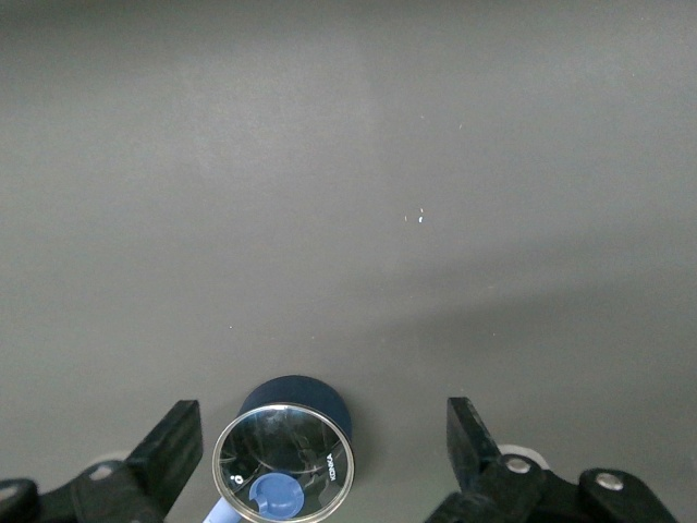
Which one's further back, pixel 554,437 or pixel 461,68?
Pixel 554,437.
Relative to the camera, is pixel 74,61 nearer than pixel 414,483?
Yes.
Quick check: how far is pixel 269,165 from pixel 461,68?
25.5 centimetres.
How far off is pixel 269,165 from whoever took this picture?
51.8 centimetres.
So how far is pixel 660,427 from pixel 212,393?
62.6 centimetres.
Tell me how far into the scene pixel 212,393 sits, measured from the camera.
58.3 centimetres.
does pixel 660,427 sit further than 30 centimetres away from the lens
Yes.
